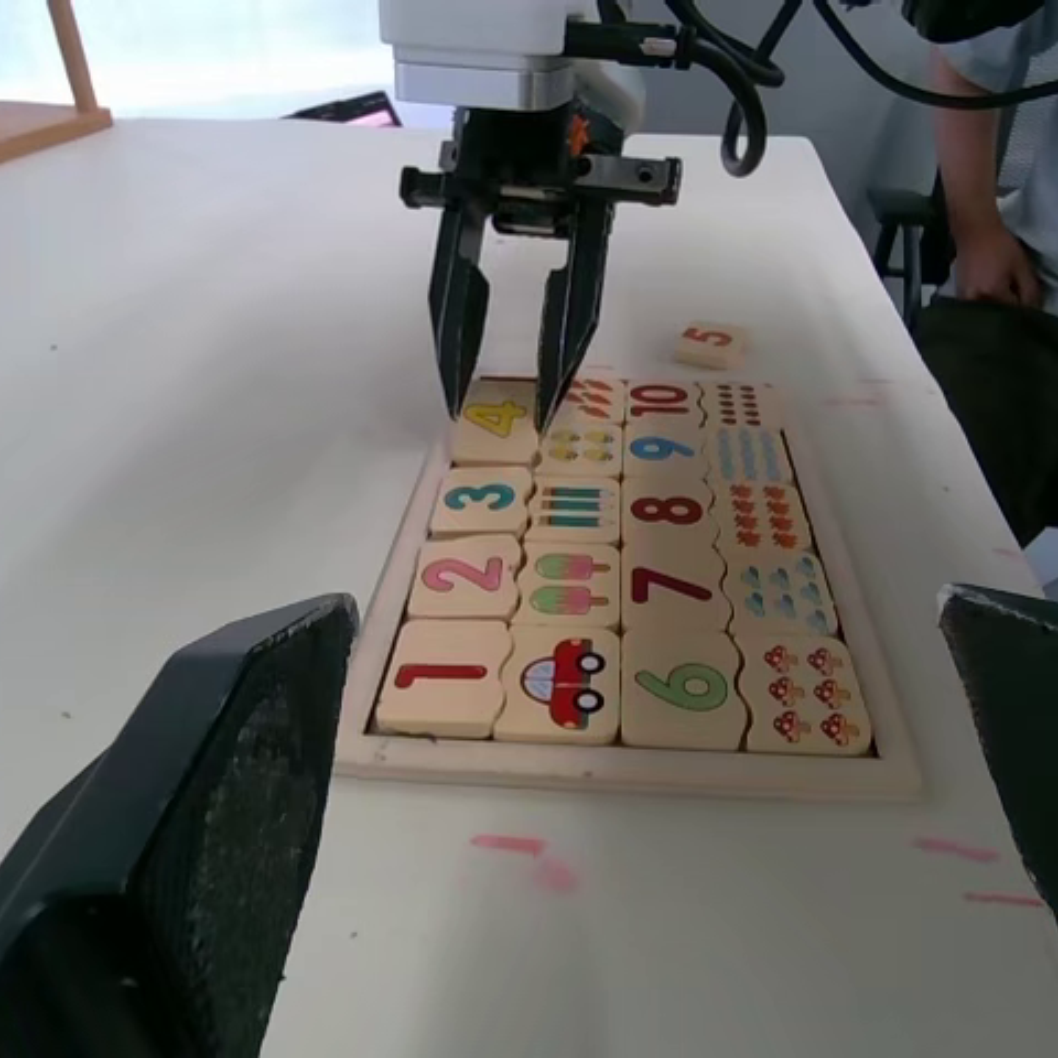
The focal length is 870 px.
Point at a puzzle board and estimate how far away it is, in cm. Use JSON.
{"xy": [620, 600], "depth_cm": 22.9}
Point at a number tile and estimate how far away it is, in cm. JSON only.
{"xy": [560, 673], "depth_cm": 20.6}
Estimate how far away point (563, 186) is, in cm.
28.6
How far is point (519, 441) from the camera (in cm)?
29.7
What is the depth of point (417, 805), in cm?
17.9
